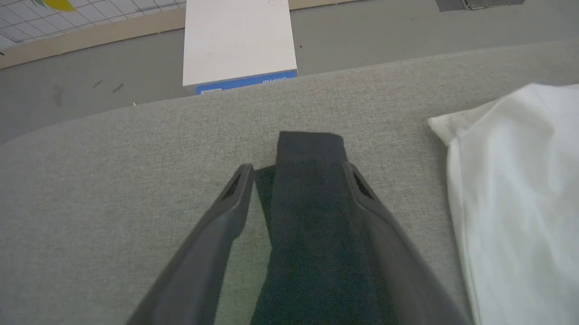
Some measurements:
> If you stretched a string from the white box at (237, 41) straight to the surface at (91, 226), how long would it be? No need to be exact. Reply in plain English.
From the white box at (237, 41) to the surface at (91, 226) it is 41 cm.
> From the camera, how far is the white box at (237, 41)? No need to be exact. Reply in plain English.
The depth at the white box at (237, 41) is 44 cm.
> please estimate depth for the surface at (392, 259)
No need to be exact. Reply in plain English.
As far as I can tell, the surface at (392, 259) is 6 cm from the camera.
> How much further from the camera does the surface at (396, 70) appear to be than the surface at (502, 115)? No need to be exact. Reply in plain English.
Relative to the surface at (502, 115), the surface at (396, 70) is further back by 5 cm.
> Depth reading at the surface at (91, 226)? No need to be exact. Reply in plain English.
From where the picture was taken, the surface at (91, 226) is about 14 cm away.
